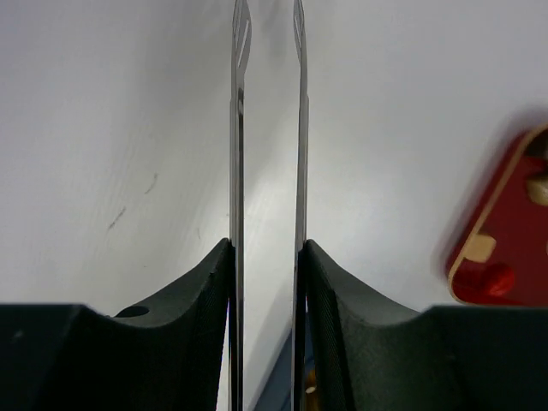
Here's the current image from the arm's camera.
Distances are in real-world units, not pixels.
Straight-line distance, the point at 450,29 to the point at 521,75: 71 millimetres.
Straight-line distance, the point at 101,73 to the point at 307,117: 152 millimetres.
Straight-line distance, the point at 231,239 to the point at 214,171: 59 millimetres.
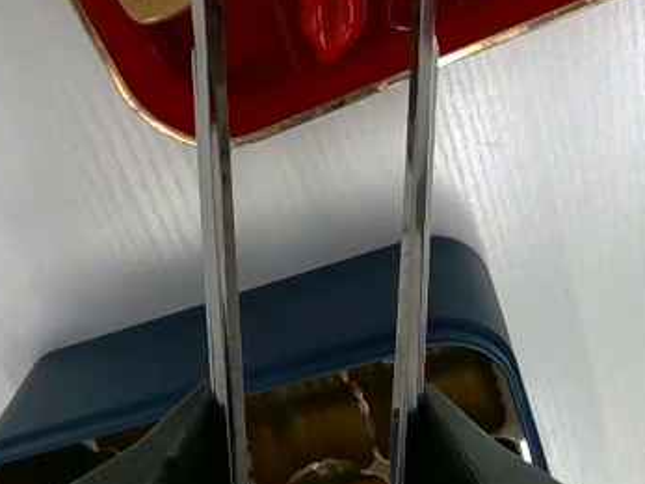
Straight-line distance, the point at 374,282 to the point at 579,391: 103 millimetres.
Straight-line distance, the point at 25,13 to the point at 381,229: 127 millimetres.
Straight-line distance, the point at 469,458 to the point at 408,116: 149 millimetres.
